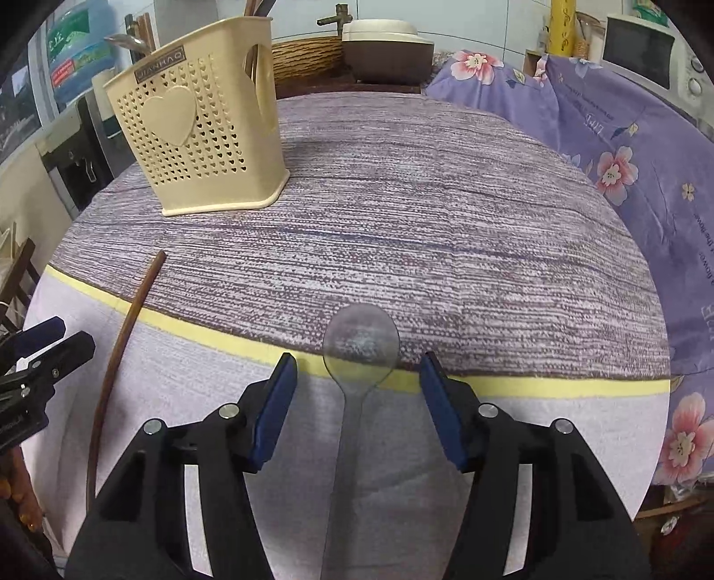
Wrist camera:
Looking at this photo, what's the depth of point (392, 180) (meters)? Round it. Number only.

0.22

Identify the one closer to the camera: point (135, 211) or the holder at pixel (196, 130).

holder at pixel (196, 130)

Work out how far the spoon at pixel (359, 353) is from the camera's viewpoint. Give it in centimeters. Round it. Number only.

13

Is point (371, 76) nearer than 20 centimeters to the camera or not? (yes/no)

no

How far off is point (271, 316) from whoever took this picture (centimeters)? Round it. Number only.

14

